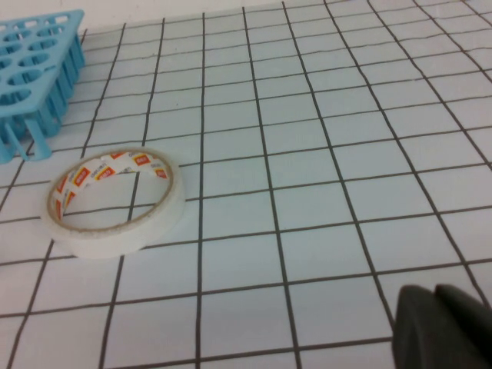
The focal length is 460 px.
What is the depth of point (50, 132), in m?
0.396
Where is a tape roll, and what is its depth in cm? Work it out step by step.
Pixel: (118, 240)
Edge pixels: (45, 224), (182, 182)
Apparent size = √((182 − 45)² + (224 − 182)²) = 143 px
Physical size ≈ 8.9 cm
Depth = focal length × physical size ÷ apparent size = 460 × 8.9 ÷ 143 = 28.6 cm
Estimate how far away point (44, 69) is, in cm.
38.8
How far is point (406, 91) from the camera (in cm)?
40.2
